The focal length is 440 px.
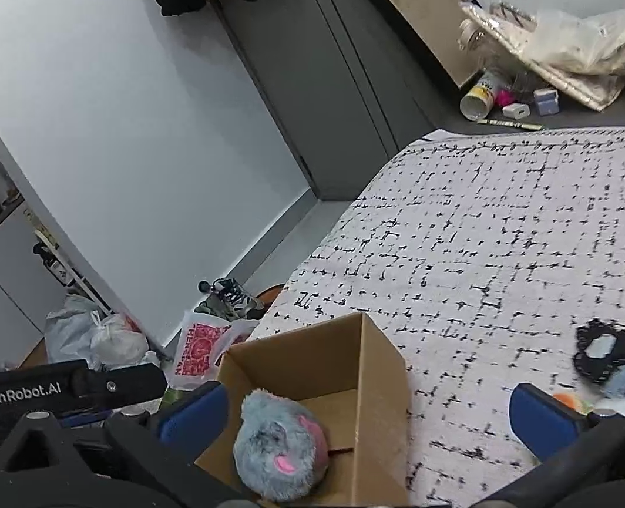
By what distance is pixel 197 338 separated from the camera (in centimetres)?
129.9

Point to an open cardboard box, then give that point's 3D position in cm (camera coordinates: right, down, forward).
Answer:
(382, 393), at (5.2, 10.7, 32.2)

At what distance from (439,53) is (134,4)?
109.4cm

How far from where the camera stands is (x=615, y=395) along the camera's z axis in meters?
0.251

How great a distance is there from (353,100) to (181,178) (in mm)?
658

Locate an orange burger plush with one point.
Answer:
[570,403]

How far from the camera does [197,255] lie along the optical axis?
1.561m

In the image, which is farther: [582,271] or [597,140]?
[597,140]

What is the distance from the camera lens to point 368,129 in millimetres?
1519

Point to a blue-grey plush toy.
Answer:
[278,443]

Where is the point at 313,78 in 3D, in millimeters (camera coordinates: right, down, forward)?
(-7, -629, 1493)

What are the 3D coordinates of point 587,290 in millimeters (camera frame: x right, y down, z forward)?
(260, 33, 358)

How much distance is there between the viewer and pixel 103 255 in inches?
51.77

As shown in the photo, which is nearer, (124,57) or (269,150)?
(124,57)

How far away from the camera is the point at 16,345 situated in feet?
6.765

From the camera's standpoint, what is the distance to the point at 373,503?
0.244 m

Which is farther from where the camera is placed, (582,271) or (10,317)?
(10,317)

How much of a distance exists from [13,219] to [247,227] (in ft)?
4.827

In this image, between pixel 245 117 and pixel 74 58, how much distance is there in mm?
719

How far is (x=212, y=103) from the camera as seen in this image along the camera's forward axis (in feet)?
5.090
